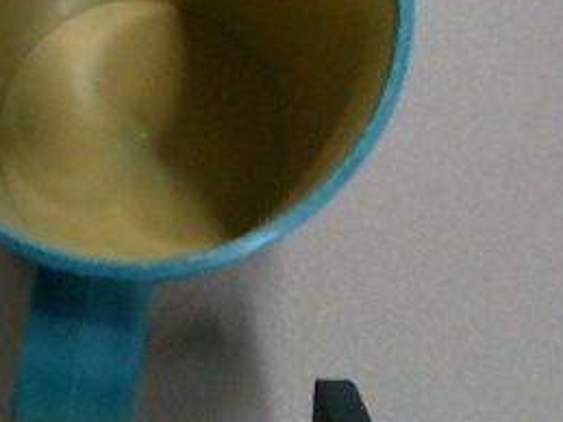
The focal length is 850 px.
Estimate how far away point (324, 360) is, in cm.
20.5
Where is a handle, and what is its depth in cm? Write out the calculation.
Position in the image: (85, 329)
Edge pixels: (23, 348), (139, 367)
Span in the image = √((139 - 23)² + (367 - 348)²) = 118 px
Actual span ≈ 1.7 cm
Distance from the camera = focal length × actual span / span in the image = 850 × 1.7 / 118 = 12.2 cm
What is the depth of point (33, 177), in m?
0.21
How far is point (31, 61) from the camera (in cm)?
21.7
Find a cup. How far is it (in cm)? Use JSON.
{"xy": [138, 14], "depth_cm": 22.1}
